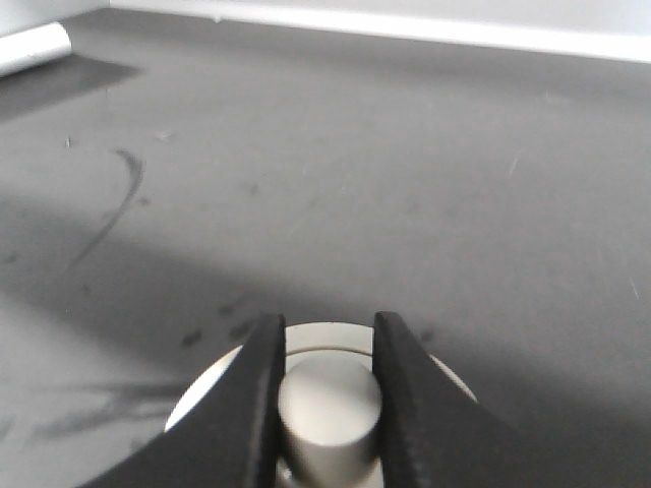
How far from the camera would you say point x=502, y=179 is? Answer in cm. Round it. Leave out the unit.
38
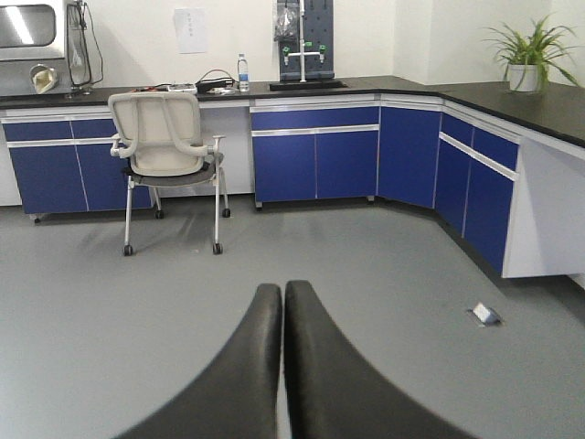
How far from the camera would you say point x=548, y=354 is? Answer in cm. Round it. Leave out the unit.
156
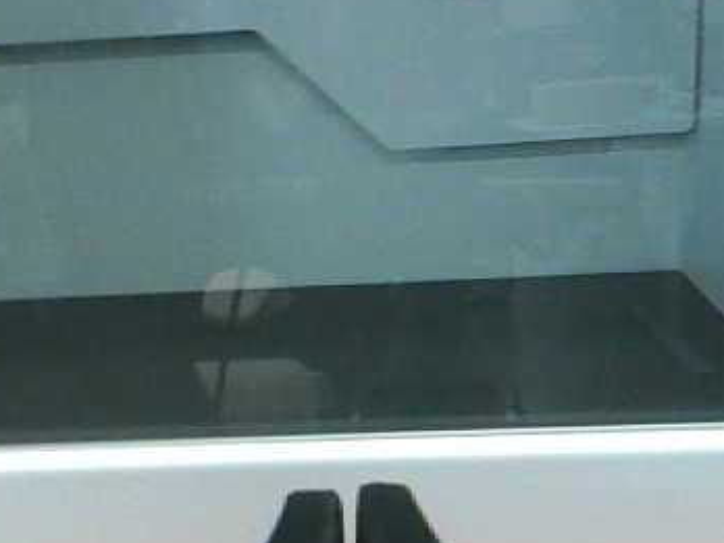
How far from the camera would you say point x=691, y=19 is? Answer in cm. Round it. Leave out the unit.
89
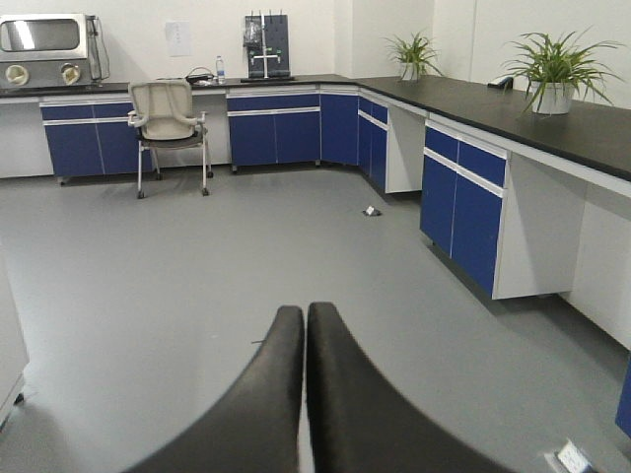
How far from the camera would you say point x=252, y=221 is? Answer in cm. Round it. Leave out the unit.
308
